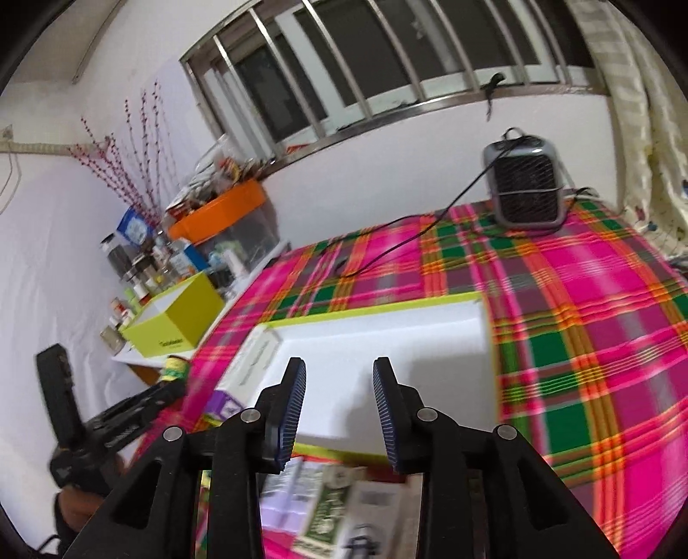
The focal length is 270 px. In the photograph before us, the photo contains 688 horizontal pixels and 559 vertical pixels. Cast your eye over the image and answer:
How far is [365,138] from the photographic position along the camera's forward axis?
0.57 meters

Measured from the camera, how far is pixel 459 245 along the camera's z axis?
36.6cm

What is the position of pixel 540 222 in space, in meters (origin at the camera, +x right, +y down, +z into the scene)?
(0.285, -0.107, 0.292)

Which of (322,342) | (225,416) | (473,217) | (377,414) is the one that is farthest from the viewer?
(473,217)

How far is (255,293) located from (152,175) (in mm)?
610

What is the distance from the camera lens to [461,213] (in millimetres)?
443

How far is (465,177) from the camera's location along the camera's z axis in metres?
0.55

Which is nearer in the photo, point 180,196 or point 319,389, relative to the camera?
point 319,389

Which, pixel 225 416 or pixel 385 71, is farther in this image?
pixel 385 71

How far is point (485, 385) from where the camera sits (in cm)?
18.3

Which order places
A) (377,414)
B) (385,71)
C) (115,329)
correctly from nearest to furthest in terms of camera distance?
1. (377,414)
2. (385,71)
3. (115,329)

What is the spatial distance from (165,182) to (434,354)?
1047 millimetres

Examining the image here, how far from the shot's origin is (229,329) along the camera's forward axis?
0.46m

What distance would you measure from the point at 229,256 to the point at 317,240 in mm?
275

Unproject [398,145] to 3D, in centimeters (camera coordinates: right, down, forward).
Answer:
(13.5, -36.2, 55.6)

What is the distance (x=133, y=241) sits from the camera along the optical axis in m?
0.89

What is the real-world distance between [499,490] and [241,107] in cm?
96.6

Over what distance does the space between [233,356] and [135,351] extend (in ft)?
1.82

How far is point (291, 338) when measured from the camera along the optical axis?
1.121 ft

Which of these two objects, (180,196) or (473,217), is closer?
(473,217)

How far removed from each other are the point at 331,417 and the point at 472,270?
24.0cm

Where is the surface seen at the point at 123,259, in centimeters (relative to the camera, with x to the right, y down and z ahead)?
(-87.7, -14.6, 79.2)

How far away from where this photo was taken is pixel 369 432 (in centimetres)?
19.8
